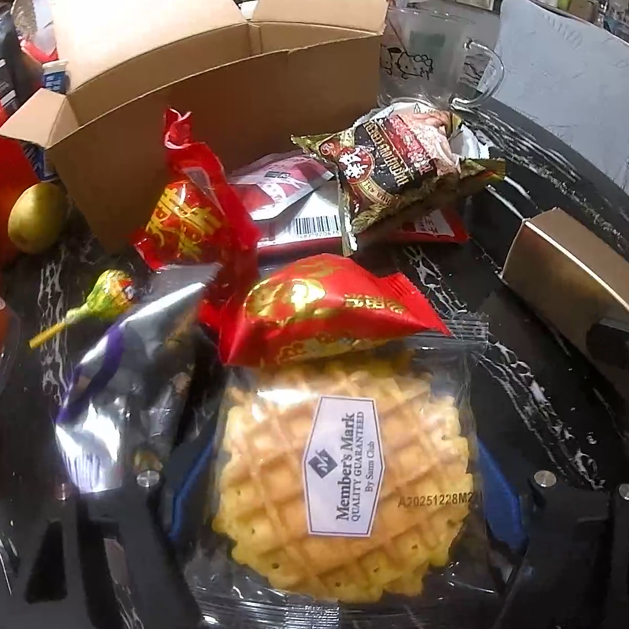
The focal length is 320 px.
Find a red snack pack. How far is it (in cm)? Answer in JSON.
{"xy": [319, 306], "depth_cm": 8.9}
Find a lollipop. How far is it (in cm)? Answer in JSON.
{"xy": [111, 297], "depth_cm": 13.6}
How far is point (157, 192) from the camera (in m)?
0.170
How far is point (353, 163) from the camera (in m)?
0.144
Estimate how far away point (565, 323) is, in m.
0.131
